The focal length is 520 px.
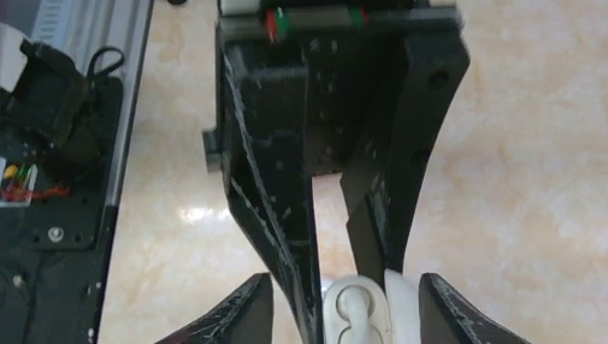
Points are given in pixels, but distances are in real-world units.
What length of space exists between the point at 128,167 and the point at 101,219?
2.39 inches

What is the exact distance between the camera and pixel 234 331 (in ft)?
0.321

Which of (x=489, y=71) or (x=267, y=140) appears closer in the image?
(x=267, y=140)

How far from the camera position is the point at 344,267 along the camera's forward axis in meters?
0.494

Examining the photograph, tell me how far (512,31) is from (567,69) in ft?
0.253

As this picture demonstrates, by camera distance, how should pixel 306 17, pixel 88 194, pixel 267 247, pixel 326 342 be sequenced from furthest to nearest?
pixel 88 194 > pixel 267 247 > pixel 326 342 > pixel 306 17

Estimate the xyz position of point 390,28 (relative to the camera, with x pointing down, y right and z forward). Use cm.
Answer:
(-4.3, 2.7, 15.9)

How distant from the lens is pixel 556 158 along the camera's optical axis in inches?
20.49

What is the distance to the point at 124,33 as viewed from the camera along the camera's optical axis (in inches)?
25.25

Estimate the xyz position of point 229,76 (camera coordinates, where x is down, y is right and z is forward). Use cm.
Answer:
(-2.7, -2.1, 15.5)

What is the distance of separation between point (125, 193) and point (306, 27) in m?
0.442

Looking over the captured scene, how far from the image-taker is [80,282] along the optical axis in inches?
20.12

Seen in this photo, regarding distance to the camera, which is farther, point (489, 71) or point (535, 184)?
point (489, 71)

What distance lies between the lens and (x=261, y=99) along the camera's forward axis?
15.3 centimetres

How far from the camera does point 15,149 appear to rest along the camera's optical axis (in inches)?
18.17

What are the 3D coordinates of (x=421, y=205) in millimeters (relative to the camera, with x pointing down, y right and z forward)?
(33, 119, 513)

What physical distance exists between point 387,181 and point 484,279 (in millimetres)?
337

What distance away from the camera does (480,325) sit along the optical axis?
0.098 meters

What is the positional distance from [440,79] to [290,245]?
76mm

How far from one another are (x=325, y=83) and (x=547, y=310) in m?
0.387

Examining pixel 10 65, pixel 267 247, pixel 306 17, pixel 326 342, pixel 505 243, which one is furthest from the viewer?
pixel 505 243

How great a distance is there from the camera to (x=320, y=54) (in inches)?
6.41

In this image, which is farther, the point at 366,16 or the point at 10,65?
the point at 10,65
